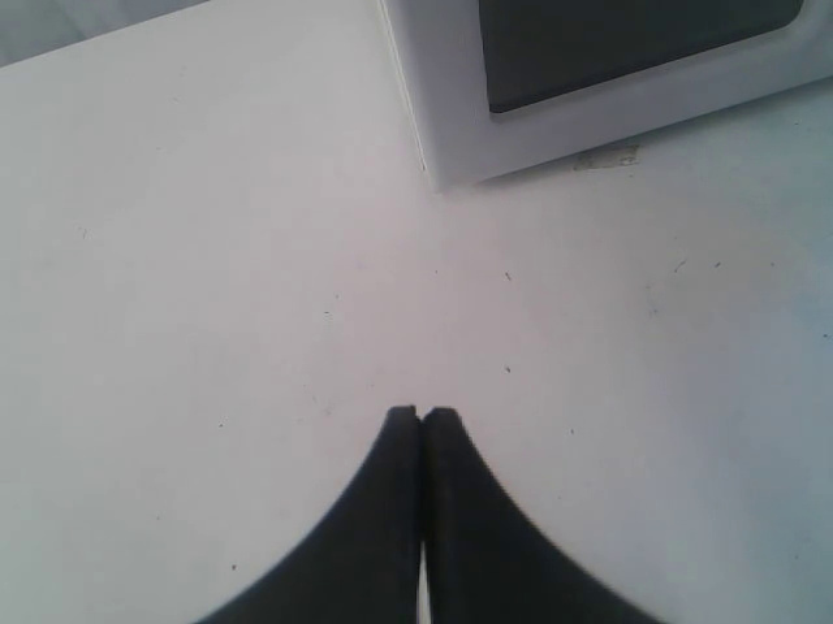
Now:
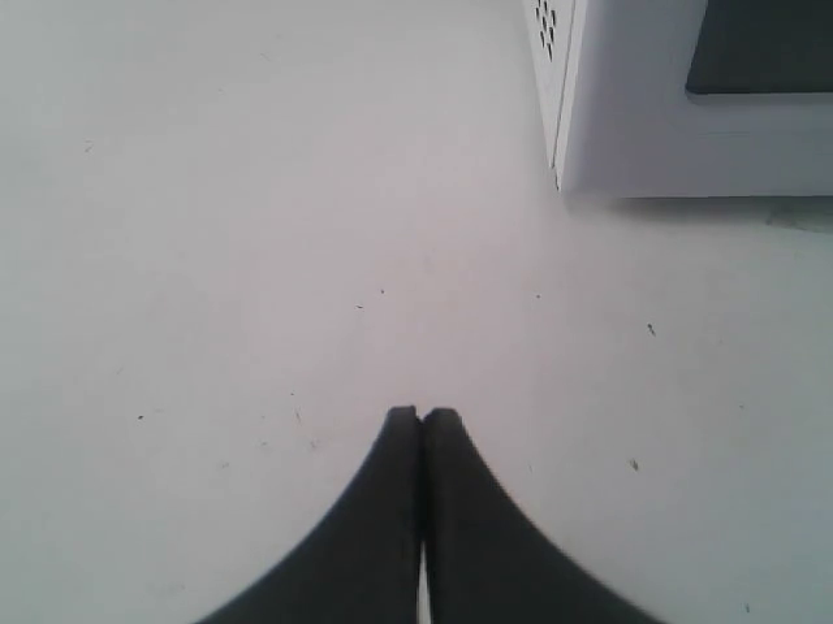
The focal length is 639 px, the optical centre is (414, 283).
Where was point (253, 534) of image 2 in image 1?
[312, 472]
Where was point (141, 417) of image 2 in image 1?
[220, 426]
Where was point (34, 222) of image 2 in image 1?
[79, 309]
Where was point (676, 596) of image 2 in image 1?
[534, 437]
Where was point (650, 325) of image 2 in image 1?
[507, 273]
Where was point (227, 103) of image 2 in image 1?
[168, 158]
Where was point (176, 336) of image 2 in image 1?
[218, 367]
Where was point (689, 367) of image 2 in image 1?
[531, 298]
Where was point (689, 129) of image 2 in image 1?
[501, 140]
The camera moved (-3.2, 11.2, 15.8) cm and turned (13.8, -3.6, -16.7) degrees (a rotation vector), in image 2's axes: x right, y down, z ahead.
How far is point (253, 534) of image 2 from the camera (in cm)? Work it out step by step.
Same point in image 1: (312, 472)
Lens distortion: small
Corrected for the turn = (312, 472) rotated by (-13.8, 3.6, 16.7) degrees = (266, 613)
Parallax in y = 613 - 534 = 79 px
Pixels from centre = 613 - 283 = 330 px
Depth = (focal length · move down - pixels from centre · move ahead) / parallax = (639 · 11.2 - 330 · 15.8) / 79 = (7156.8 - 5214) / 79 = 1942.8 / 79 = 24.6 cm
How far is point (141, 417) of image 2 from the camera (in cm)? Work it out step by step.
Same point in image 1: (220, 426)
Lens distortion: small
Corrected for the turn = (220, 426) rotated by (-13.8, 3.6, 16.7) degrees = (192, 531)
Parallax in y = 531 - 417 = 114 px
Pixels from centre = 531 - 283 = 248 px
Depth = (focal length · move down - pixels from centre · move ahead) / parallax = (639 · 11.2 - 248 · 15.8) / 114 = (7156.8 - 3918.4) / 114 = 3238.4 / 114 = 28.4 cm
